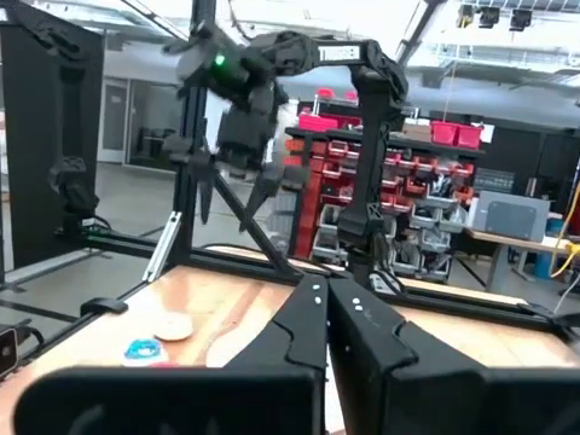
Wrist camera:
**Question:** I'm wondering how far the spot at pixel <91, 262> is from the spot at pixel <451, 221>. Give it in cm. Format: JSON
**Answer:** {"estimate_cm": 264}

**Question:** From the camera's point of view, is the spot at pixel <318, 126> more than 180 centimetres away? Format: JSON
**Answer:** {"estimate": true}

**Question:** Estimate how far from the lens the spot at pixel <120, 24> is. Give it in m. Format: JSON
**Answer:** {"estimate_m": 4.46}

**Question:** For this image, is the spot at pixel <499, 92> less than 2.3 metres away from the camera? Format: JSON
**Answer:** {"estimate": false}

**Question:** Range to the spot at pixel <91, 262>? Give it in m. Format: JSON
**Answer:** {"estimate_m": 3.06}

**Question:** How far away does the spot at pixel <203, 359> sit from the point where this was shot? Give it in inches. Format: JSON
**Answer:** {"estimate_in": 19}

